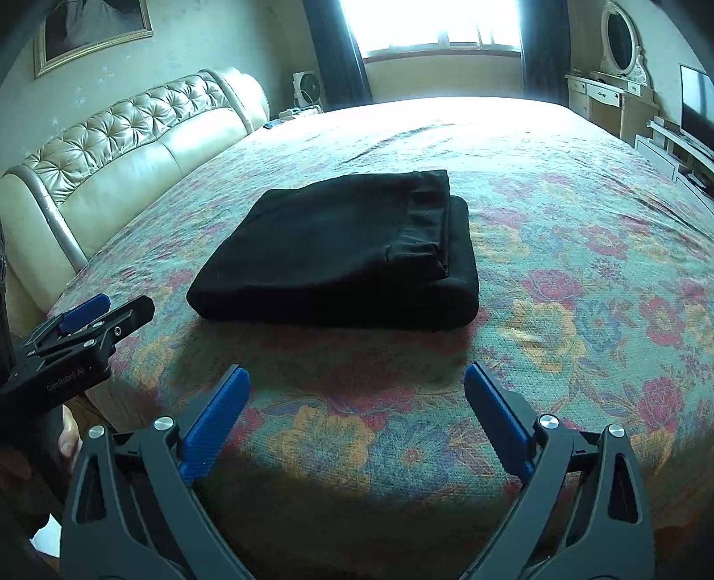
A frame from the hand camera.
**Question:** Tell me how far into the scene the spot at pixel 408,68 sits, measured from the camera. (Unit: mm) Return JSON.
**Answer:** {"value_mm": 2313}

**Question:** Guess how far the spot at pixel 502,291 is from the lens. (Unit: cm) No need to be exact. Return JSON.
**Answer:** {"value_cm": 23}

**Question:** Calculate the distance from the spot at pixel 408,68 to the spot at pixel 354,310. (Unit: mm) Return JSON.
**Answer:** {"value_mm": 3291}

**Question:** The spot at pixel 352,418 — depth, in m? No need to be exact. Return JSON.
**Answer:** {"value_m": 0.18}

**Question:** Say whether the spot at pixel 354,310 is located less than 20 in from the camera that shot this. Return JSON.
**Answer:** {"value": true}

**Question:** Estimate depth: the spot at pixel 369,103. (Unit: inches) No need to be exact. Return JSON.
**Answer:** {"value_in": 103}

